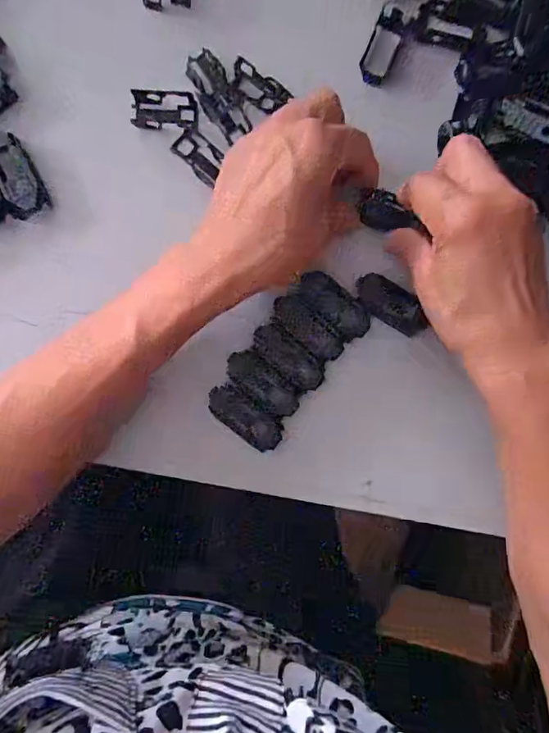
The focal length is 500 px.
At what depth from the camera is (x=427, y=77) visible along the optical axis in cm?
32.5

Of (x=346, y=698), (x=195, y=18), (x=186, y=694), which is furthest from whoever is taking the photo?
(x=195, y=18)

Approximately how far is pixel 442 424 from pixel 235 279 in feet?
0.574

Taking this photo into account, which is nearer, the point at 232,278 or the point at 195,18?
the point at 232,278

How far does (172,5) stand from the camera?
313 mm

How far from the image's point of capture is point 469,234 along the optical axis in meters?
0.239

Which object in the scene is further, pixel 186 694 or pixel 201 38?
pixel 201 38

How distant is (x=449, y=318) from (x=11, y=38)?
0.306 metres

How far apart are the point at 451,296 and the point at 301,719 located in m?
0.216

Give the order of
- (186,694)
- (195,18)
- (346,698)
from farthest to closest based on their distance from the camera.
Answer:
1. (195,18)
2. (346,698)
3. (186,694)

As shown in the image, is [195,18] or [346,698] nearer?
[346,698]

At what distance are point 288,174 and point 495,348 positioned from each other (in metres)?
0.137

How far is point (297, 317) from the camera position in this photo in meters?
0.306

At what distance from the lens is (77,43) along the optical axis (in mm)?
302

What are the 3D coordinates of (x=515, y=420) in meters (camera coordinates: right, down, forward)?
(0.131, 0.029, 0.270)

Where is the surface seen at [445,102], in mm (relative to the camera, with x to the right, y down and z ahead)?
(112, -173, 326)

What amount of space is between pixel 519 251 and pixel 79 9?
0.292 m

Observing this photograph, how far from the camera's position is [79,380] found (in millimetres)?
242

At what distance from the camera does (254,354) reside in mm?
305

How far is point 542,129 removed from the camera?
0.292 m

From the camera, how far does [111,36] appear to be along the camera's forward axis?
0.305 meters

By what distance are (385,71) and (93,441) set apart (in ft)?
0.976

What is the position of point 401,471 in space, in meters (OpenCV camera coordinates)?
(0.086, 0.072, 0.338)
